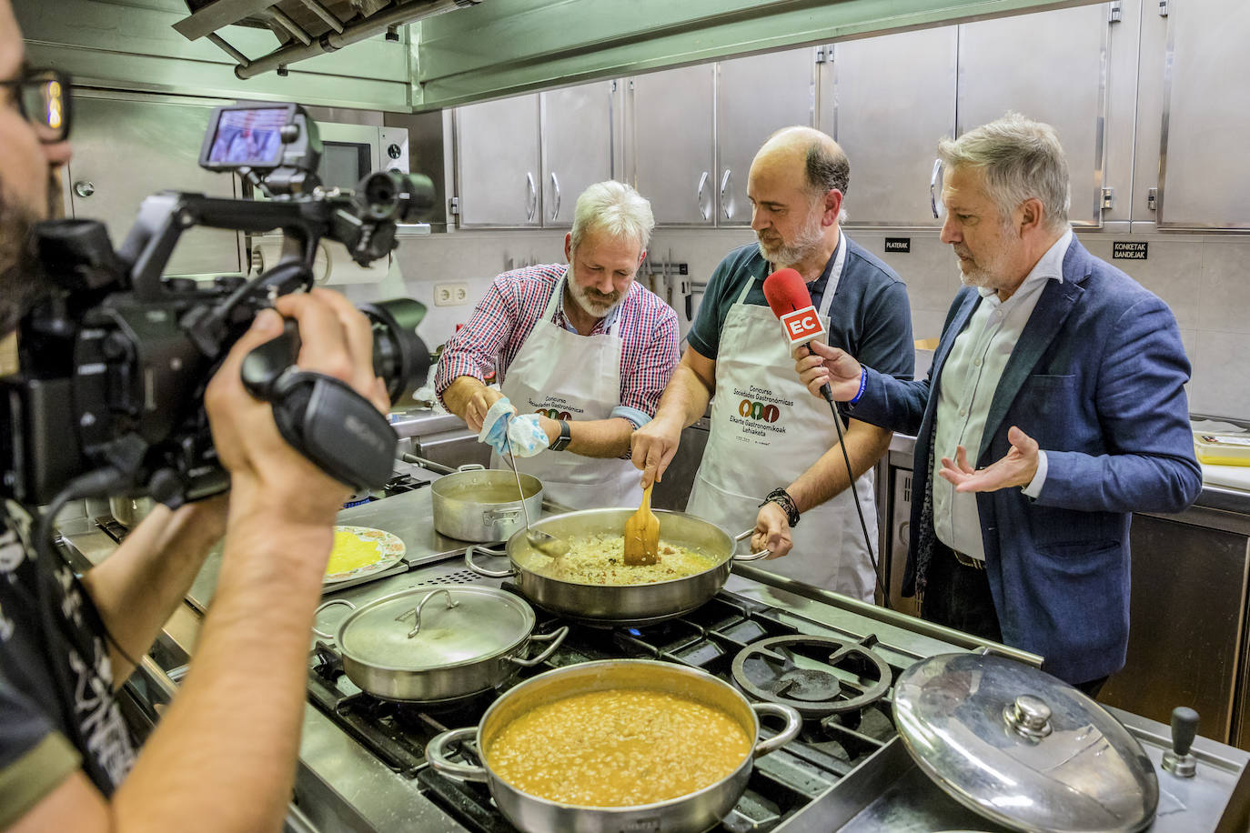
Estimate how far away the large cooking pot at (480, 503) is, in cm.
202.7
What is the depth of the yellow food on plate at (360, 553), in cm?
190.2
